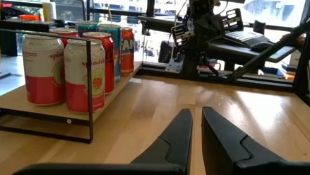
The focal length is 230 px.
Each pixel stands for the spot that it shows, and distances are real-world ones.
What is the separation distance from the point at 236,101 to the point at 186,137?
1.916 ft

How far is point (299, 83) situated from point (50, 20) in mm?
2200

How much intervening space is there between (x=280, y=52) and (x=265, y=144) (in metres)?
0.453

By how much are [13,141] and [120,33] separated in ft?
0.950

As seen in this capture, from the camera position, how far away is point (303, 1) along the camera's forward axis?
312.1 cm

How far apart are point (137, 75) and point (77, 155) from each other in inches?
16.41

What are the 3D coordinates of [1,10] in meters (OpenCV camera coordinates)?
(-1.494, -0.751, 2.274)

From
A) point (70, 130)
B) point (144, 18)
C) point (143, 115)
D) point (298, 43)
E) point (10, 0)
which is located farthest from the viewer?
point (10, 0)

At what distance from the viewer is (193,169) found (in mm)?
360

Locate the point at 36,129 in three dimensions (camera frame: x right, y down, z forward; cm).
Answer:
(-21.6, 7.6, 43.5)

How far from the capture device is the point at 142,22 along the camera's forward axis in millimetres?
1224

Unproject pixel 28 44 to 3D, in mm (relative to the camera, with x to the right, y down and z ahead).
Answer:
(-205, -70, 379)

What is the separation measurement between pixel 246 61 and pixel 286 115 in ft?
1.336

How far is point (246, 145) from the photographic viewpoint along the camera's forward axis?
0.067 m

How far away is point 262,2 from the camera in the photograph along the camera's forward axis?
10.637 feet

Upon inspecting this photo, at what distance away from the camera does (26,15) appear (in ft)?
7.420

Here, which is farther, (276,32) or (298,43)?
(276,32)

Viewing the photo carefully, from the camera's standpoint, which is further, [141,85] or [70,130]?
[141,85]

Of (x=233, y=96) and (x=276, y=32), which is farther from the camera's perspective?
(x=276, y=32)

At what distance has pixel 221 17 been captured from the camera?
0.550m

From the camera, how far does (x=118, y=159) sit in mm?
374

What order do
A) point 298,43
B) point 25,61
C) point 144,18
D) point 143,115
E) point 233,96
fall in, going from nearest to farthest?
point 25,61
point 143,115
point 233,96
point 298,43
point 144,18

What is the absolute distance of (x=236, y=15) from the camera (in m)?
0.568
